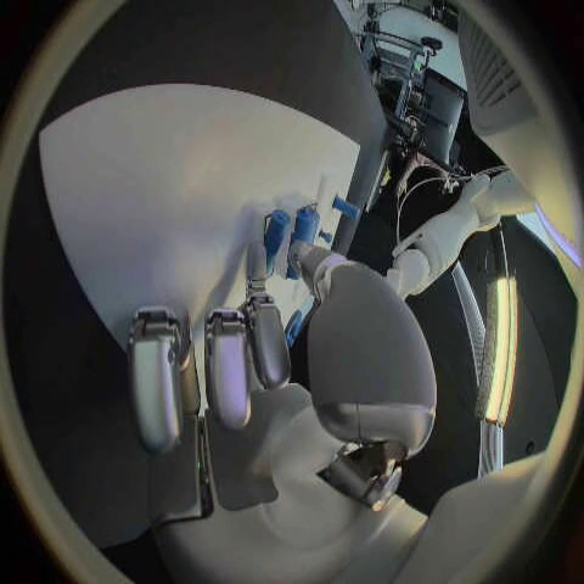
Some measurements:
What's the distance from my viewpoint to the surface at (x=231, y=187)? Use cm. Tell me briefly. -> 9.3 centimetres, roughly.
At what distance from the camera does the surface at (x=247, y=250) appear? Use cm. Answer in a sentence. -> The depth is 13.2 centimetres.
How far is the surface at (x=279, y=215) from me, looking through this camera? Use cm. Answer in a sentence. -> That's 11.7 centimetres.
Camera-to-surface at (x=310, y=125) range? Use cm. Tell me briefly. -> 12.3 centimetres from the camera.
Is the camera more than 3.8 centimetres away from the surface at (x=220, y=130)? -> Yep.
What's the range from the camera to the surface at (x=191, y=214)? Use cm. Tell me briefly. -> Depth: 7.8 centimetres.
